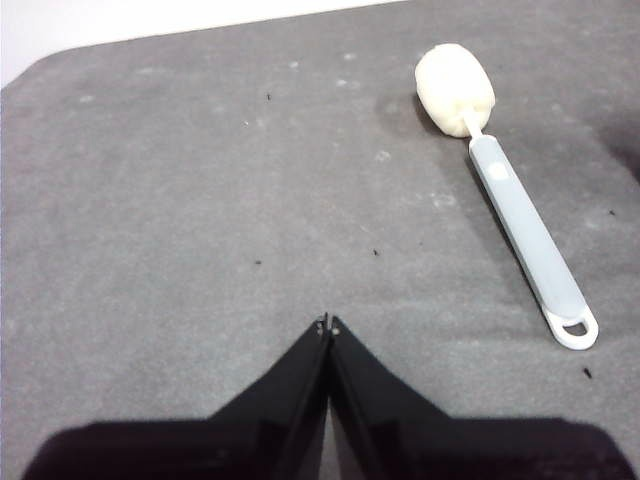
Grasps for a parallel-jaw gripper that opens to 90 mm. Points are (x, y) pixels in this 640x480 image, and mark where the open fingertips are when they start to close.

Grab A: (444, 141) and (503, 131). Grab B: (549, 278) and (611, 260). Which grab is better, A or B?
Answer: A

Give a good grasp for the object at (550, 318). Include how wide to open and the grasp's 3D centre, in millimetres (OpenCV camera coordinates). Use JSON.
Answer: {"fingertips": [[450, 143], [498, 134]], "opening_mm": 37, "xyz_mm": [110, -76, 340]}

